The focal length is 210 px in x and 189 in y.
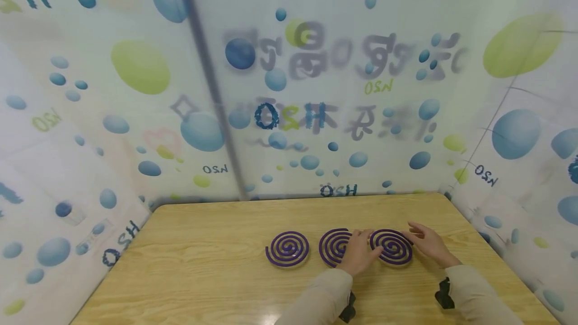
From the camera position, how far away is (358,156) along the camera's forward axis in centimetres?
66.4

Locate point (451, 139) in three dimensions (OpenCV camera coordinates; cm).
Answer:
(44.8, -7.2, 60.8)

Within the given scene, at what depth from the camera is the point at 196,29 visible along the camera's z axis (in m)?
0.449

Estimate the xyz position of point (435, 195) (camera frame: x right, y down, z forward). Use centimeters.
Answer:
(47.4, 12.4, 71.8)

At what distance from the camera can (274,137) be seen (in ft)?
2.106

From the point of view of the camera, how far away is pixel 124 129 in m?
0.602

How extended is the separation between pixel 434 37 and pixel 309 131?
37.1 cm

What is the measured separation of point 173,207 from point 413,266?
29.06 inches

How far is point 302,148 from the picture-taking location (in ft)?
2.157

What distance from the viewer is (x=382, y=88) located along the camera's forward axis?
1.811 feet

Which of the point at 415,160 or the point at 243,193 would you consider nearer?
the point at 415,160

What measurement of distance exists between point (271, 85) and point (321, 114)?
6.33 inches

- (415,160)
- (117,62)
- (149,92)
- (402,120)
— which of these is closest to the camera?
(117,62)

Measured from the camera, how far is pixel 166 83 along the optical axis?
517mm

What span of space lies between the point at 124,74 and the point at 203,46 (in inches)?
7.99

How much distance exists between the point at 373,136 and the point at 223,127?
1.411 feet

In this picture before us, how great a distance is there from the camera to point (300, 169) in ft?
2.305

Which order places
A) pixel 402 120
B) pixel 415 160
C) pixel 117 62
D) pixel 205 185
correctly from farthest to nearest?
pixel 205 185 > pixel 415 160 > pixel 402 120 > pixel 117 62

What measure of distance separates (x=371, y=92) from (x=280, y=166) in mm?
359

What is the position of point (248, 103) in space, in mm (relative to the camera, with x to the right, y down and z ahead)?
(-121, -176, 575)

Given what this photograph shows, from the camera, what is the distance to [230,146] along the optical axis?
2.065 feet

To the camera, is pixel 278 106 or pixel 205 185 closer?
pixel 278 106
